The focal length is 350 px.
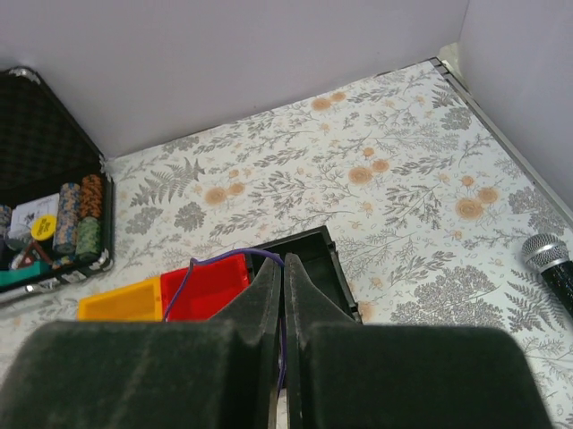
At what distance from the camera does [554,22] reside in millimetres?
490

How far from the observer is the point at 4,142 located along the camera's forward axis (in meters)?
0.604

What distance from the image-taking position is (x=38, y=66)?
0.552m

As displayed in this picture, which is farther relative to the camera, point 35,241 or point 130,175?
point 130,175

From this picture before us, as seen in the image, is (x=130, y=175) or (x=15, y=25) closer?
(x=15, y=25)

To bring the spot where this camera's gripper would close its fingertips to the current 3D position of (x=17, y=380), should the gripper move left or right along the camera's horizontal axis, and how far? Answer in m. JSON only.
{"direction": "left", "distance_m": 0.023}

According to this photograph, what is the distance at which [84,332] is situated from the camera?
1.34 inches

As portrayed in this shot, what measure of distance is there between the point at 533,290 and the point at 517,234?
0.087 meters

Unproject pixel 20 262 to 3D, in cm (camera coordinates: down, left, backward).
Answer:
(7.7, 46.9, -61.2)

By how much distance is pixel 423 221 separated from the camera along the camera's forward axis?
55.2cm

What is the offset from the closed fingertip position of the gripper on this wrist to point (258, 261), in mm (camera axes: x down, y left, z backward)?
(40, 38, -336)

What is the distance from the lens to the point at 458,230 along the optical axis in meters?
0.534

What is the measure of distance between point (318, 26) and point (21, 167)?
1.993 feet

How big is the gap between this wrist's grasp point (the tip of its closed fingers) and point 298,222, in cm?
43.9

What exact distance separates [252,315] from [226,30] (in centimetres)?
61.7

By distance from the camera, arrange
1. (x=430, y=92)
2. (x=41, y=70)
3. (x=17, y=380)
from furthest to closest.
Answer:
(x=430, y=92)
(x=41, y=70)
(x=17, y=380)

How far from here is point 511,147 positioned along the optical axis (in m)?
0.610

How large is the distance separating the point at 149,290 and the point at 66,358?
1.645 feet

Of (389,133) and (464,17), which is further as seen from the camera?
(464,17)

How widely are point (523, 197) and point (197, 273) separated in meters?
0.509

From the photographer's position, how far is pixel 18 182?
67.2 centimetres

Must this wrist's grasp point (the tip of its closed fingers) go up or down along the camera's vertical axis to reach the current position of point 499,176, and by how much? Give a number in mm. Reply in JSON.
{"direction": "up", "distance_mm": 88}

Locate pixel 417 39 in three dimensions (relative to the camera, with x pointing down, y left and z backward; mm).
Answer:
(-365, -267, -710)

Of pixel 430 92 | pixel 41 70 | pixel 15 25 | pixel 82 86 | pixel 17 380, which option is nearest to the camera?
pixel 17 380

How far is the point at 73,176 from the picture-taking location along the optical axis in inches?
26.40

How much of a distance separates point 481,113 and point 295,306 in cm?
72.0

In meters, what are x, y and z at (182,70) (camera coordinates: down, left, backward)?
(-0.265, 0.187, -0.624)
